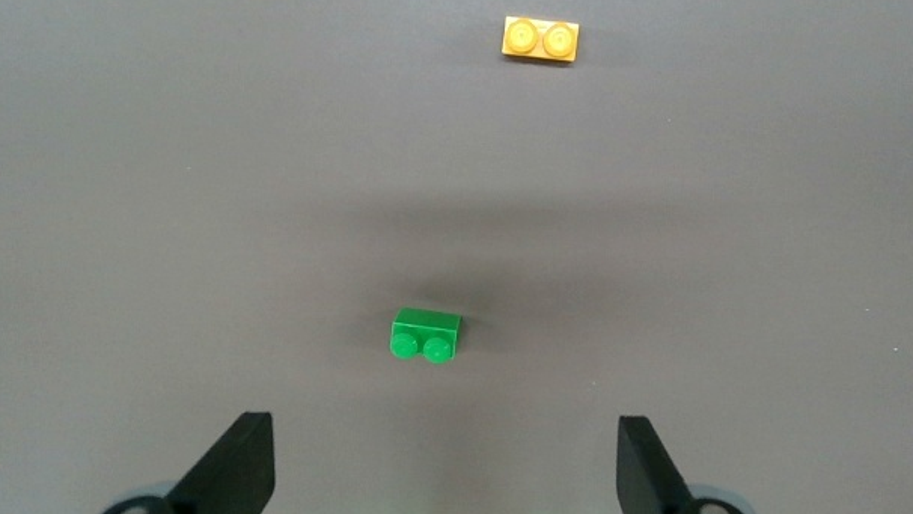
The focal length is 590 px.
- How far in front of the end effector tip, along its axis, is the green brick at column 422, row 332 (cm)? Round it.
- 39 centimeters
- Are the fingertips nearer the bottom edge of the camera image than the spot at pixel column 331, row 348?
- yes
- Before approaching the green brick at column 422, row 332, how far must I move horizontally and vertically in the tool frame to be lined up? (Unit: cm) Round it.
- 5 centimeters left, 9 centimeters down
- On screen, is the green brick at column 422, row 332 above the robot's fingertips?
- yes
